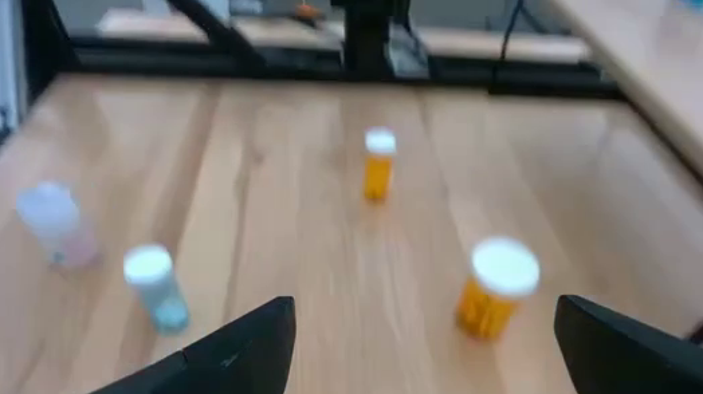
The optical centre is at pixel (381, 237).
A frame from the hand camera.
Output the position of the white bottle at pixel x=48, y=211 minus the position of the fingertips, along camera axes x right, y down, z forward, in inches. (-9.2, -1.4, 6.9)
